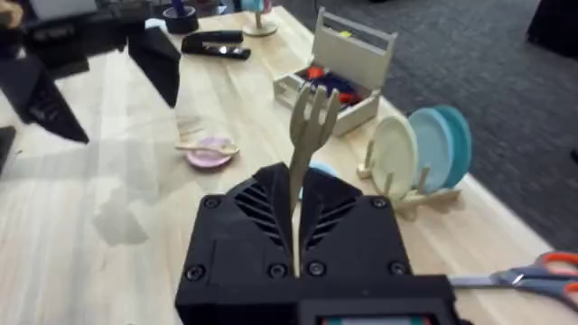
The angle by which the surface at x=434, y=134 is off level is 61°.
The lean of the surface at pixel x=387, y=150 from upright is 13°.
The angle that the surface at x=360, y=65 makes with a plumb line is 7°.
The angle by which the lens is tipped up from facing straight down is 48°.
